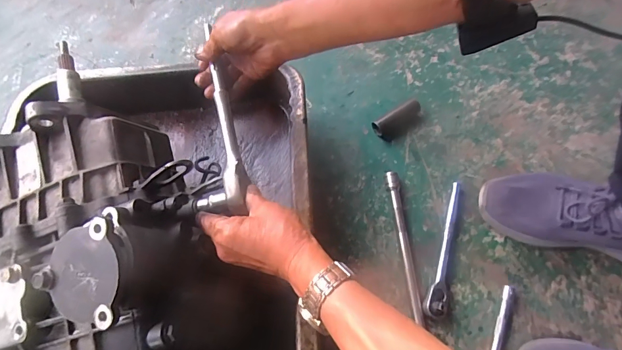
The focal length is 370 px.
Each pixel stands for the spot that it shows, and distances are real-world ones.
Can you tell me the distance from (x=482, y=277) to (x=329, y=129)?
321mm

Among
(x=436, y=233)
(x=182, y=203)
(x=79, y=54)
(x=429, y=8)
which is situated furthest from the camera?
(x=79, y=54)

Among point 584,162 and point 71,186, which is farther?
point 584,162

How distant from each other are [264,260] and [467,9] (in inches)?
11.65

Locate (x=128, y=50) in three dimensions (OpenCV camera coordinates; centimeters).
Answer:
(-34.7, -23.6, 71.4)

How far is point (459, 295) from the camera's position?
1.661ft

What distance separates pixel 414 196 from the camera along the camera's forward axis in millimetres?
570

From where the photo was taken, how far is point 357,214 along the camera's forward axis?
0.560m

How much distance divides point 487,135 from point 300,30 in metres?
0.369

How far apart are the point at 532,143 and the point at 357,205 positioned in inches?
11.64

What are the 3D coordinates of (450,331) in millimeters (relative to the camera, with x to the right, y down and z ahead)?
(182, 205, 490)

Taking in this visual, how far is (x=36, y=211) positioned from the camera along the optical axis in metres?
0.393

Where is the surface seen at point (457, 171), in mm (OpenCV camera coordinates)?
(226, -6, 580)

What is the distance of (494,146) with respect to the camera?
590 millimetres

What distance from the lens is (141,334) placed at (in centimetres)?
35.7

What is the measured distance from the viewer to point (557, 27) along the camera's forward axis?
67.1 centimetres

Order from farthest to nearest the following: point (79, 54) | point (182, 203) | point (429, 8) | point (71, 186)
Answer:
1. point (79, 54)
2. point (182, 203)
3. point (71, 186)
4. point (429, 8)

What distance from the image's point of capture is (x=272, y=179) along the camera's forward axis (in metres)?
0.584

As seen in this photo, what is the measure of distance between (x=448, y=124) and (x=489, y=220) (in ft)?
0.558

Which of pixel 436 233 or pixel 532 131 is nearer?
pixel 436 233

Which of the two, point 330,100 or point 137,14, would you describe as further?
point 137,14

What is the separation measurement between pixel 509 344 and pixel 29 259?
0.562m

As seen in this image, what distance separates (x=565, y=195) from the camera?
48.5 centimetres
